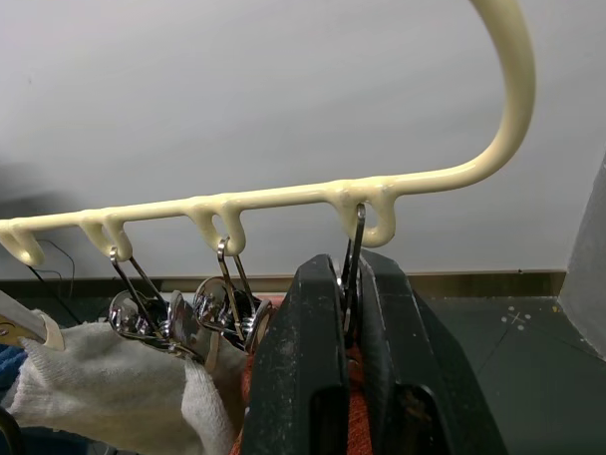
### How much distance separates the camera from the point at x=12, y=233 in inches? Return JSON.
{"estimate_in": 5.6}

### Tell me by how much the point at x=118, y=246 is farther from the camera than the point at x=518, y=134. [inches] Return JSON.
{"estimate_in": 2.1}

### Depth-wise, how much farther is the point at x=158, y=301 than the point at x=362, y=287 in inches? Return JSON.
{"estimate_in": 1.8}

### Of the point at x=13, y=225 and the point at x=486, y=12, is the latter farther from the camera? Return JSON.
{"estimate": false}

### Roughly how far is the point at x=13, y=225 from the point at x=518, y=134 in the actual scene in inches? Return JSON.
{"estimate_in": 6.4}

